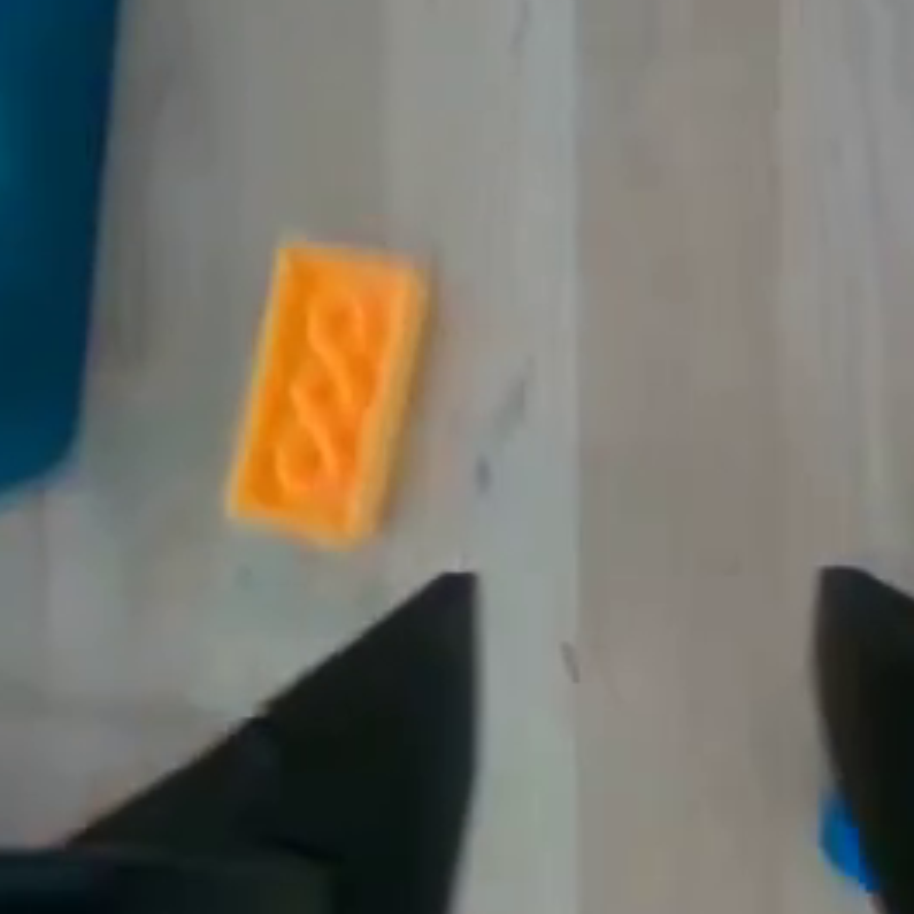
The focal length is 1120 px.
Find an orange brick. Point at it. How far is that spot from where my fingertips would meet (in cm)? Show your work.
Where the fingertips would meet: pixel (640, 607), depth ≈ 11.0 cm
Orange brick: pixel (346, 298), depth ≈ 25.5 cm
Ahead = object depth − fingertip depth = 25.5 − 11.0 = 14.5 cm
Right of the fingertips ≈ -5.3 cm
Down from the fingertips ≈ -4.5 cm
Total distance = √(ahead² + right² + down²) = √(14.5² + (-5.3)² + (-4.5)²) = 16.1 cm
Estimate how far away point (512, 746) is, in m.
0.267
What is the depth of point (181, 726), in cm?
28.3
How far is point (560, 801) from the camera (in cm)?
26.5
